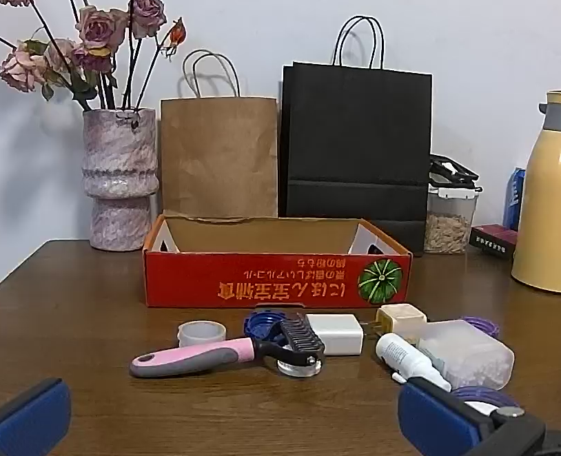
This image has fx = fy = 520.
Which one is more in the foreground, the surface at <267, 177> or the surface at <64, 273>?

the surface at <64, 273>

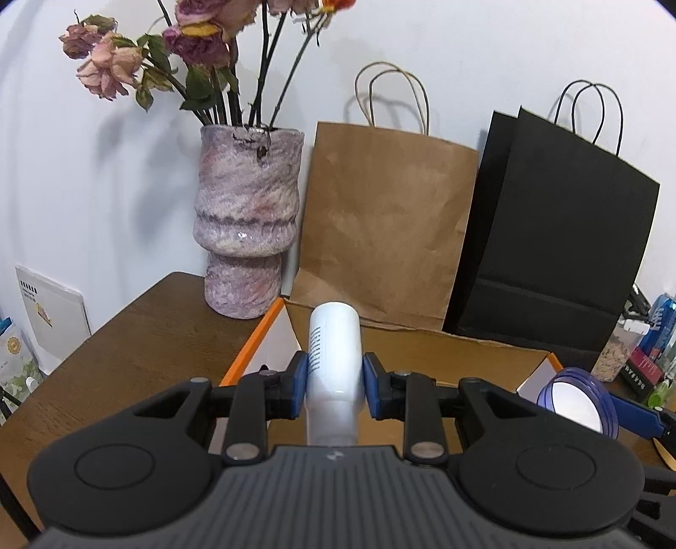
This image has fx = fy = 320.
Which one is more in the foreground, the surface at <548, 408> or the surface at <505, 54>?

the surface at <548, 408>

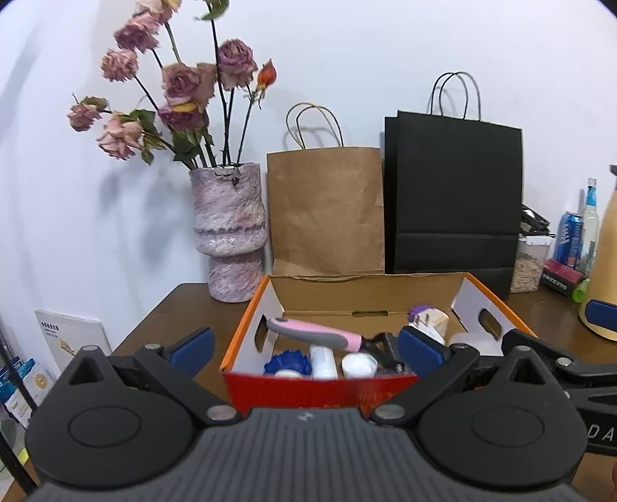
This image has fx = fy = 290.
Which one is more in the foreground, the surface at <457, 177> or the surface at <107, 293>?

the surface at <457, 177>

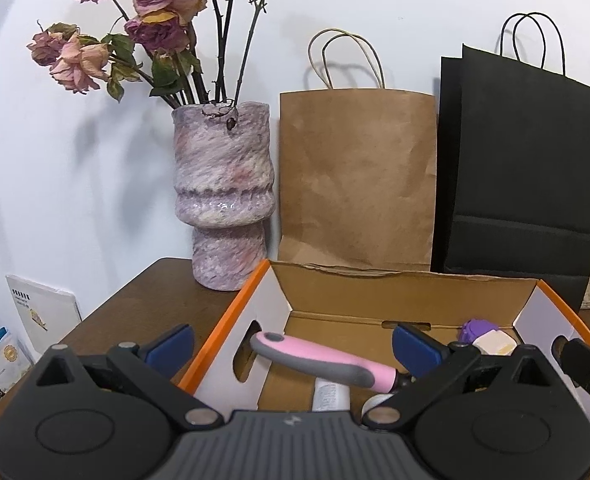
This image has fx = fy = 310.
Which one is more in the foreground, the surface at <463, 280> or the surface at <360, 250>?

the surface at <463, 280>

